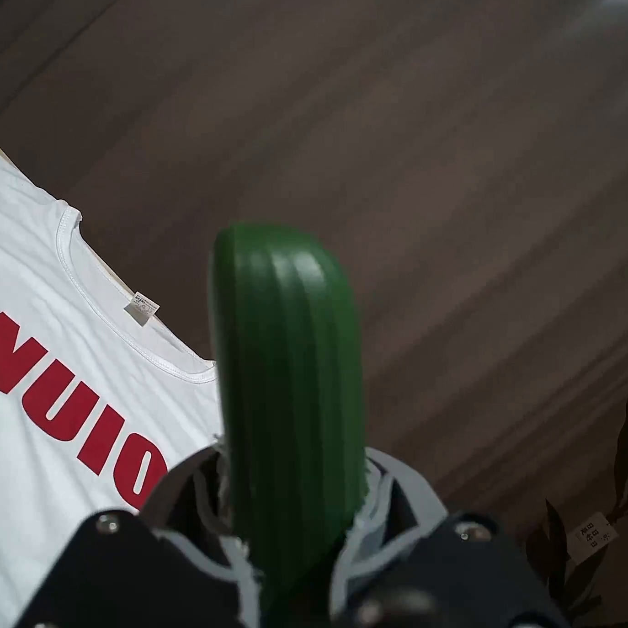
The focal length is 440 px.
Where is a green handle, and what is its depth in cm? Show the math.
Location: (279, 294)
Edges: (224, 447), (364, 433)
Size in pixels = √((364 − 224)² + (447 − 433)²) = 141 px
Physical size ≈ 2.8 cm
Distance = focal length × physical size ÷ size in pixels = 440 × 2.8 ÷ 141 = 8.7 cm
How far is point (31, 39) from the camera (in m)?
0.835
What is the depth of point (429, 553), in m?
0.072
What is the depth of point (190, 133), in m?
0.942
